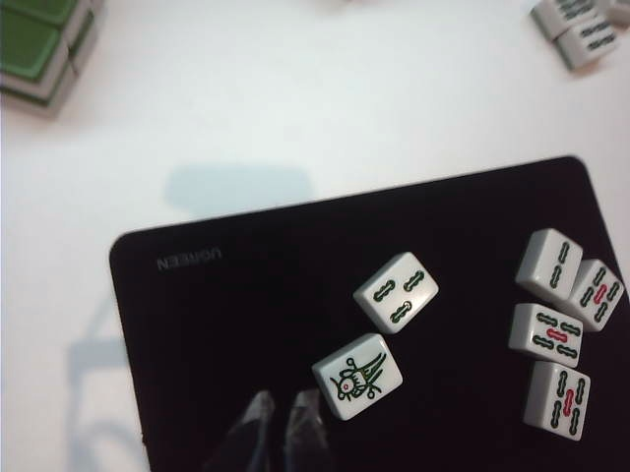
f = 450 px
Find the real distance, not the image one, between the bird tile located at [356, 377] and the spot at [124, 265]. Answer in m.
0.145
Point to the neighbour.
no neighbour in this image
